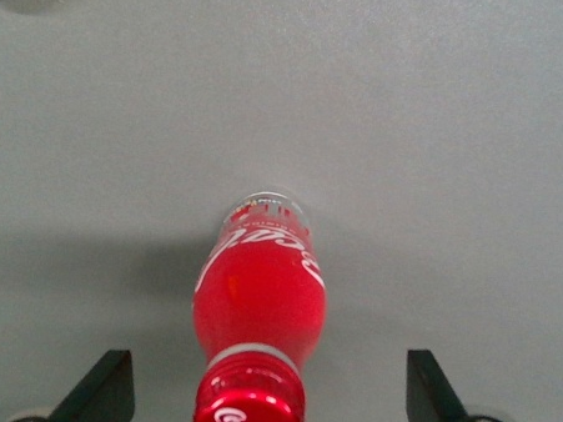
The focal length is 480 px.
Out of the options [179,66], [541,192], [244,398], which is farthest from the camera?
[541,192]

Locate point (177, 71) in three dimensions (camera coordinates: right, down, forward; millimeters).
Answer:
(-58, -79, 271)

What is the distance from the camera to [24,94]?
10.65 inches

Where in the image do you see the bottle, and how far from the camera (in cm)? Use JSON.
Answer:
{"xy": [260, 320], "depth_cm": 14.4}

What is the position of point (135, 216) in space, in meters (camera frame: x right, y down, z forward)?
(-0.086, 0.003, 0.288)

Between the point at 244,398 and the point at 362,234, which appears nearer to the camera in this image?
the point at 244,398

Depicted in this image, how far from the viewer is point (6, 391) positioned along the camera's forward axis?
309mm

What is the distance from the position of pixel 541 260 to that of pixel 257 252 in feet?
0.712

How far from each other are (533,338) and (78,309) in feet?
0.958

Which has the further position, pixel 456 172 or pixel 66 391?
pixel 66 391

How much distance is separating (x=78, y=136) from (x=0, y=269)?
0.094m

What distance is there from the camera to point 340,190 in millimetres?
288

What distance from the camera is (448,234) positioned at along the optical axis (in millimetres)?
296

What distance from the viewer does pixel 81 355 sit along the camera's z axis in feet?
1.002

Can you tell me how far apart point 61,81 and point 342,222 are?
0.593 feet

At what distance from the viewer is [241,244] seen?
18.2 cm

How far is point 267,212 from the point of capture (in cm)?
24.4

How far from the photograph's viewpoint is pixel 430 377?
0.392 feet
